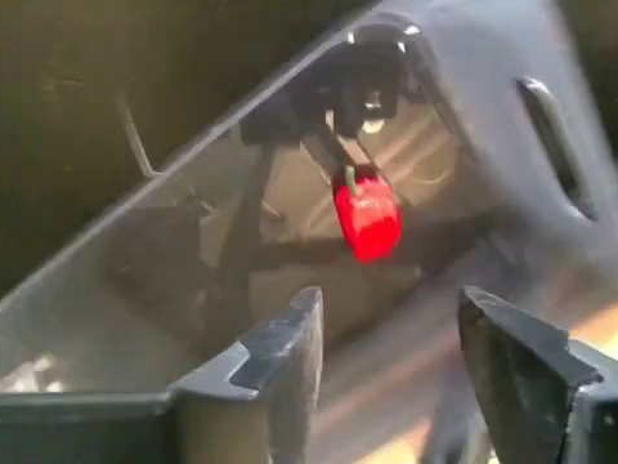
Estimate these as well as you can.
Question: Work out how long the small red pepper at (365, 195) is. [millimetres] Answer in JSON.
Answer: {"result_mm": 41}

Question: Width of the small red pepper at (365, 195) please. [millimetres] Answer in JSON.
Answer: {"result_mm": 25}

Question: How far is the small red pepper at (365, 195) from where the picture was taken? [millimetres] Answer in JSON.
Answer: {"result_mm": 173}

